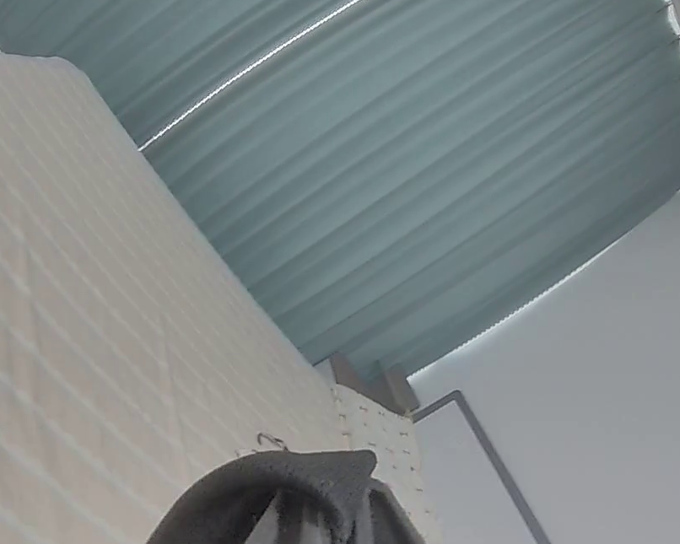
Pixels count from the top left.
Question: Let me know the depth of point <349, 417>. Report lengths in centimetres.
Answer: 165.4 cm

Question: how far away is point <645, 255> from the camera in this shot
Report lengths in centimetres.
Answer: 193.8 cm

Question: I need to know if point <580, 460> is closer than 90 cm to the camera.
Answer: No

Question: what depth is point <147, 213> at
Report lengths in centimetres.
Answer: 118.0 cm

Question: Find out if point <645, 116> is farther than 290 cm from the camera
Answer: No

